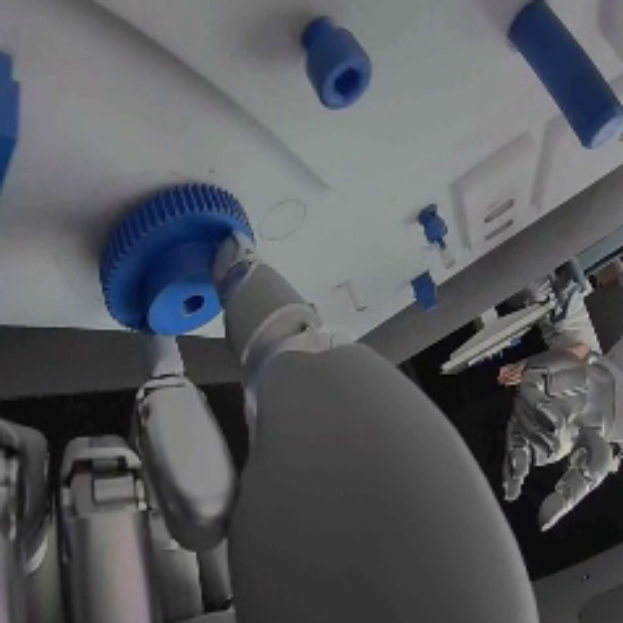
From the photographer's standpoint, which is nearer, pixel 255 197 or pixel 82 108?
pixel 82 108

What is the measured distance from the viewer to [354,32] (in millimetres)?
82

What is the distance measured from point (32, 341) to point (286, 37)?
0.494 feet

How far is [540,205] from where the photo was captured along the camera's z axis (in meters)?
0.269

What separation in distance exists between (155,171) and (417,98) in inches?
3.44

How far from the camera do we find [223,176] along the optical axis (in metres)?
0.117

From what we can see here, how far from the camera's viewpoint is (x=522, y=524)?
2.417 m

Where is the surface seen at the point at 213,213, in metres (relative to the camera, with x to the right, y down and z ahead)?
(-0.032, -0.027, 0.114)

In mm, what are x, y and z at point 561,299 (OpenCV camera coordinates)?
(1085, -88, 1360)

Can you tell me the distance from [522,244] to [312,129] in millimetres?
375

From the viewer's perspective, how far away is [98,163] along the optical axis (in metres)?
0.087

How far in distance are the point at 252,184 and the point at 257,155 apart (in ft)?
0.041

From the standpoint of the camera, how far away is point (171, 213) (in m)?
0.105

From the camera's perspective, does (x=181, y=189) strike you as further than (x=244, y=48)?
Yes

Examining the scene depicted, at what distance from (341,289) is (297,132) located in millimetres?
157

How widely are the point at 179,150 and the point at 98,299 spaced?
7.2cm

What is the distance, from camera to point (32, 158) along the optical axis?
0.072m

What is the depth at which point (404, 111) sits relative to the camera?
117mm

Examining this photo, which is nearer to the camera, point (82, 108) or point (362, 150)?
point (82, 108)

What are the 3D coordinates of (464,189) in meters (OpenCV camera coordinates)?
(0.087, -0.058, 0.194)

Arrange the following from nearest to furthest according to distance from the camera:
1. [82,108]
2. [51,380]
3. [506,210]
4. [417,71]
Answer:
[82,108] < [417,71] < [51,380] < [506,210]

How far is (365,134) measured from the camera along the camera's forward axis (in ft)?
0.388

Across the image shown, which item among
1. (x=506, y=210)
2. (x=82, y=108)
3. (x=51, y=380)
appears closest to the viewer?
(x=82, y=108)
